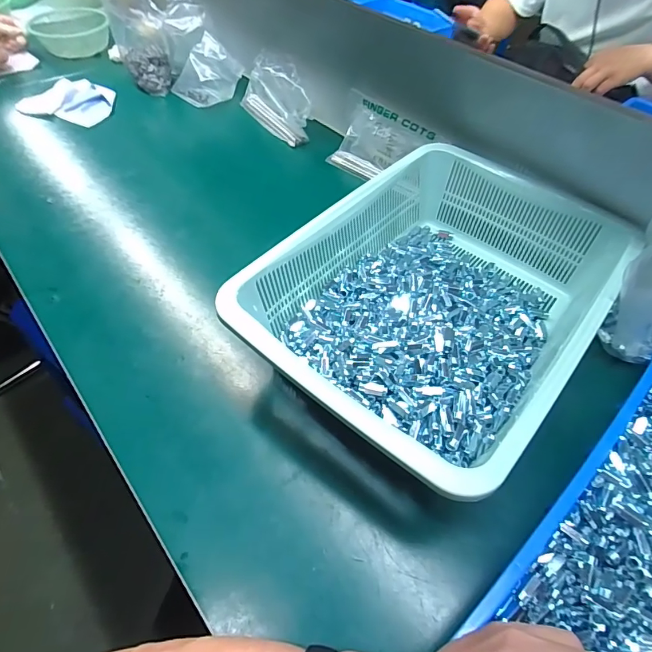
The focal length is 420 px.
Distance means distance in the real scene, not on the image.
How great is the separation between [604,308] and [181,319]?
0.51 meters

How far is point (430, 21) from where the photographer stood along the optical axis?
1.12m

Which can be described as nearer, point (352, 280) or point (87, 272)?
point (352, 280)

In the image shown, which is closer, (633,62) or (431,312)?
(431,312)

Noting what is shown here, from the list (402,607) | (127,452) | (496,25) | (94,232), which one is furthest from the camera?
(496,25)

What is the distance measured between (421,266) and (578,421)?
0.901 feet

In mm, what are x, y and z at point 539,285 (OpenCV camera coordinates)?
(306, -58, 585)

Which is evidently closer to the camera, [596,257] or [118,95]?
[596,257]

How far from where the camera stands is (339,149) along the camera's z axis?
0.78 meters

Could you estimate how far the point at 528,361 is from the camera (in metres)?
0.48

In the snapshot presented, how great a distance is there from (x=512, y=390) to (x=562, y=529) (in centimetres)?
13.0

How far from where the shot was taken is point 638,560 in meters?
0.35

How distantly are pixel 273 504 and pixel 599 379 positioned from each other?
1.385 feet

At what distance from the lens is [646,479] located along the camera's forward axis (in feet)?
1.25

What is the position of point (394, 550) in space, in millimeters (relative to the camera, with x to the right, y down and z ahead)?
(65, 212, 394)

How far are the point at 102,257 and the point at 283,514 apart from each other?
1.566 feet

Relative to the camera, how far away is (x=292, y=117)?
2.692 ft

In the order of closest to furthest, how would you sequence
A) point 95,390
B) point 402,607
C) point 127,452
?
point 402,607, point 127,452, point 95,390

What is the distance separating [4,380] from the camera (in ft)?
4.47

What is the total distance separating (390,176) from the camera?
1.837 feet

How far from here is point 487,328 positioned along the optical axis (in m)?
0.49

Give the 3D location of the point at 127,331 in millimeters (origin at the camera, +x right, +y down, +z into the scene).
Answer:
(-256, 6, 562)

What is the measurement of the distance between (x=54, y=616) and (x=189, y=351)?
89.3 centimetres
